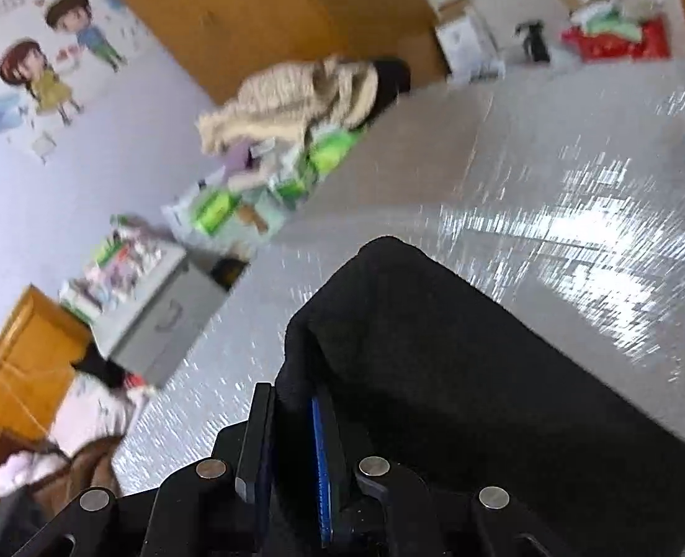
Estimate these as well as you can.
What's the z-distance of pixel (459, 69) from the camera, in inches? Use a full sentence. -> From the lens, pixel (459, 69) is about 47.7 inches away.
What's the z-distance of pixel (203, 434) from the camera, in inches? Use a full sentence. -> From the lens, pixel (203, 434) is about 13.3 inches away.
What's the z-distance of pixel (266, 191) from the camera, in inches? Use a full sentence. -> From the lens, pixel (266, 191) is about 38.5 inches away.
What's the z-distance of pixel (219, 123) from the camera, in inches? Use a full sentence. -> From the lens, pixel (219, 123) is about 39.0 inches away.
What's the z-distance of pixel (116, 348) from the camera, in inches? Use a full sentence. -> From the lens, pixel (116, 348) is about 37.8 inches away.
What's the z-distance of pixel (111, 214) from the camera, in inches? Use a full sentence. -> From the lens, pixel (111, 214) is about 50.9 inches away.
